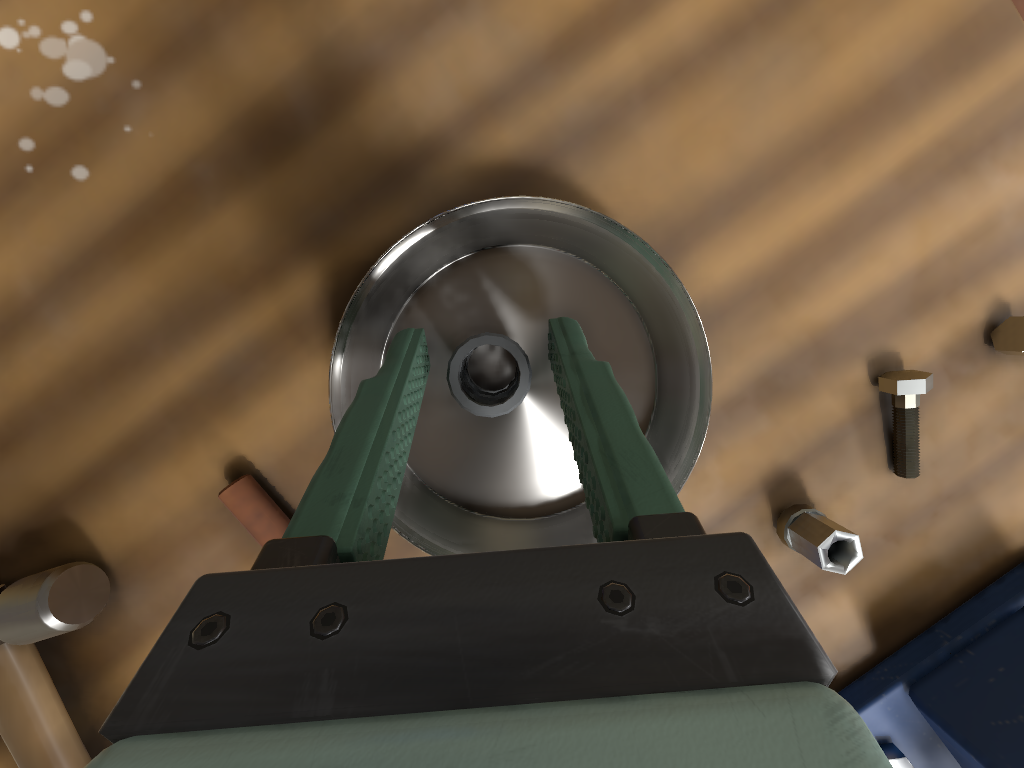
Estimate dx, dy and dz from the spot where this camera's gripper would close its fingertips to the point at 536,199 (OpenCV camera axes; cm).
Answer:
(1.8, -5.3, -0.8)

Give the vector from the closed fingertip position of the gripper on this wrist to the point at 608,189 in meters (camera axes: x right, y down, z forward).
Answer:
(0.054, -0.074, 0.032)

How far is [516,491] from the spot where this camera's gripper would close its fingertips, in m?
0.076

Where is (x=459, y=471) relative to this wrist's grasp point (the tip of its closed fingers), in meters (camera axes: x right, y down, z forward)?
(-0.015, 0.057, 0.033)

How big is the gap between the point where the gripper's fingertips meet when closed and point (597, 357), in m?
0.057

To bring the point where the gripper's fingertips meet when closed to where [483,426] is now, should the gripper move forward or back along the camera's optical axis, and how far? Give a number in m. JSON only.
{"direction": "forward", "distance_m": 0.031}

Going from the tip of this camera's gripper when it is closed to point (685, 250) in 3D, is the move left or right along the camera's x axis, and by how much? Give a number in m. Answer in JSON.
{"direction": "right", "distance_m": 0.092}

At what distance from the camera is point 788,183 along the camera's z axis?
201 mm

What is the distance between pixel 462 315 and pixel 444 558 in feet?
0.469

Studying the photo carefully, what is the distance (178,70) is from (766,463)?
1.082 ft

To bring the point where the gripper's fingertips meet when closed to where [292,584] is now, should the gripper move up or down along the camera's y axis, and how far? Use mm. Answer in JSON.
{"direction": "down", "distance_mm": 44}

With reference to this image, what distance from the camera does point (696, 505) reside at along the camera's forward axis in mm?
218

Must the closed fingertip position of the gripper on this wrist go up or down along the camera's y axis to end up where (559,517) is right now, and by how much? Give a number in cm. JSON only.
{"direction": "down", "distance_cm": 7.9}

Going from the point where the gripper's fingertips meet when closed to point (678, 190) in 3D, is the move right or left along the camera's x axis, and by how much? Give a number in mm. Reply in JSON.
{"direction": "right", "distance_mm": 87}

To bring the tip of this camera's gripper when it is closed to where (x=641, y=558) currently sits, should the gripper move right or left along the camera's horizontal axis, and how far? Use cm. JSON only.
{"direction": "right", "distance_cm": 2.7}

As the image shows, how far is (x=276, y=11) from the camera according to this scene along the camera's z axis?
0.617 ft

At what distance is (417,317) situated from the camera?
0.631 feet

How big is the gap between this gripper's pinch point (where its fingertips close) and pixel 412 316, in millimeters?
45

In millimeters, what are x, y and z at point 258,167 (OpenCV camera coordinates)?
(-115, -98, 195)

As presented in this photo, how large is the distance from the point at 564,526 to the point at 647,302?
10.6 cm
